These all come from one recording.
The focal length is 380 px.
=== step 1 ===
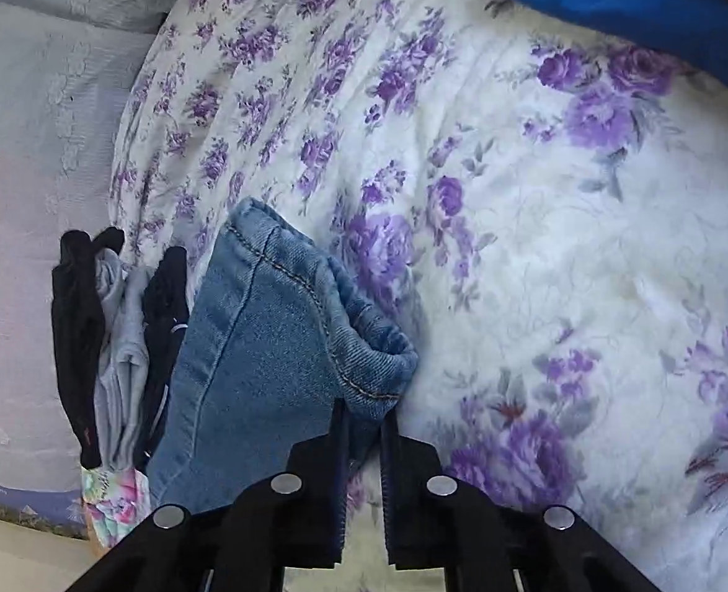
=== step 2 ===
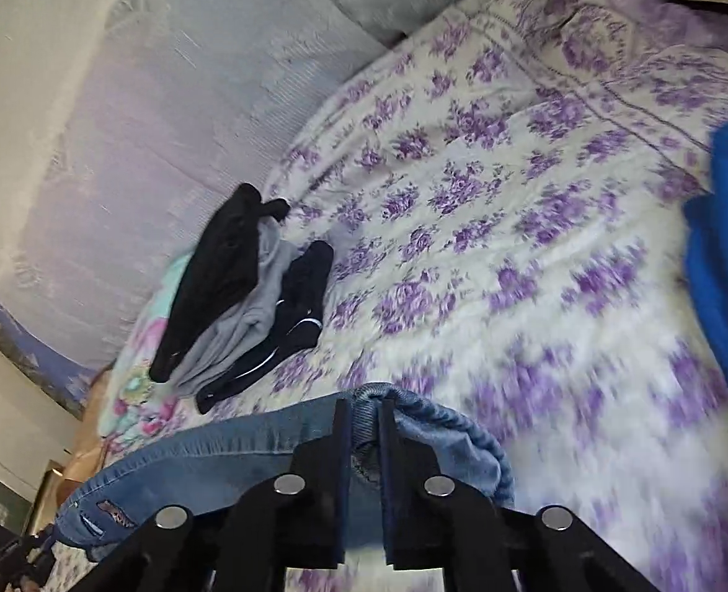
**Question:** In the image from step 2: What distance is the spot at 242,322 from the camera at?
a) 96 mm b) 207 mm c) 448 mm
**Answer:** c

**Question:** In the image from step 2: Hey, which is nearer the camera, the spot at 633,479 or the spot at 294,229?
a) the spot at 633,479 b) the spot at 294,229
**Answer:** a

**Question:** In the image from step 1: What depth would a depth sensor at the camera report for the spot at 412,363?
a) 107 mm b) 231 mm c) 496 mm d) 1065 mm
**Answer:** a

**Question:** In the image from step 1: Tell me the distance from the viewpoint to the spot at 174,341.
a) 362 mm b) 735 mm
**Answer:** a

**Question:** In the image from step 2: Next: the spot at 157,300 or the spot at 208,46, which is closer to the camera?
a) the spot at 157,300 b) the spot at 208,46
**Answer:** b

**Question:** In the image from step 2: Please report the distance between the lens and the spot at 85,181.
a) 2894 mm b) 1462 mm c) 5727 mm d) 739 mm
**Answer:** d

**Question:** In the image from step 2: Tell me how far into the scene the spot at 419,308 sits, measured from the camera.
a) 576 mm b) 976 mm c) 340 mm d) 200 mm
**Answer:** c

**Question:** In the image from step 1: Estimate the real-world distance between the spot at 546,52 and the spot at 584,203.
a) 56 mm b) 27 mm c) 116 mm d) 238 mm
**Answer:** a

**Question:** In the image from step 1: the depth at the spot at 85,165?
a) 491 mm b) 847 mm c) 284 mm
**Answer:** a

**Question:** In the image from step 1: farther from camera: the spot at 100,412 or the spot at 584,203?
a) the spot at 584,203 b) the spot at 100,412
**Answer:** b

